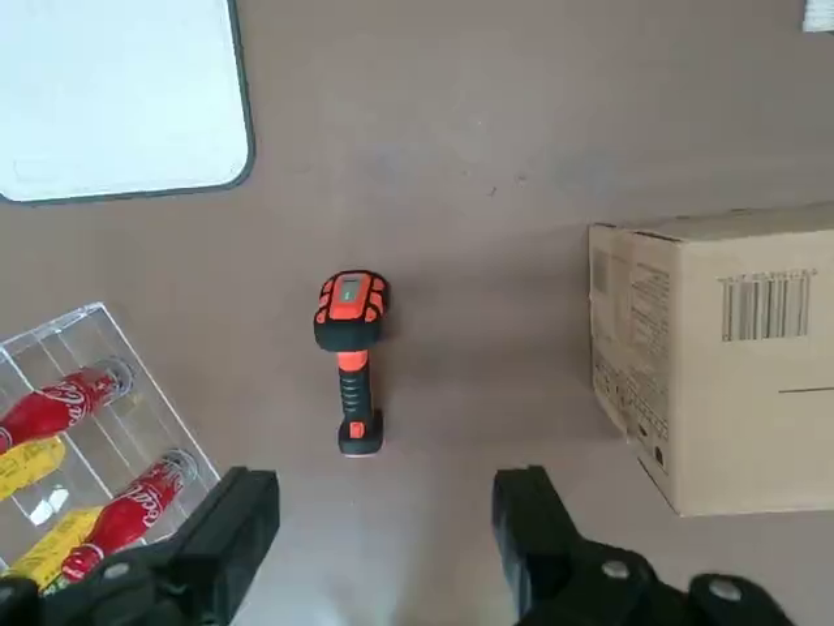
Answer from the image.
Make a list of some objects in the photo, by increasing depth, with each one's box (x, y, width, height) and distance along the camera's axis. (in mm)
- brown cardboard box: [590, 203, 244, 312]; 333 mm
- red soda bottle: [0, 357, 133, 97]; 496 mm
- orange black power drill: [314, 270, 76, 186]; 510 mm
- red soda bottle: [61, 449, 136, 133]; 518 mm
- clear plastic bin: [0, 303, 219, 268]; 637 mm

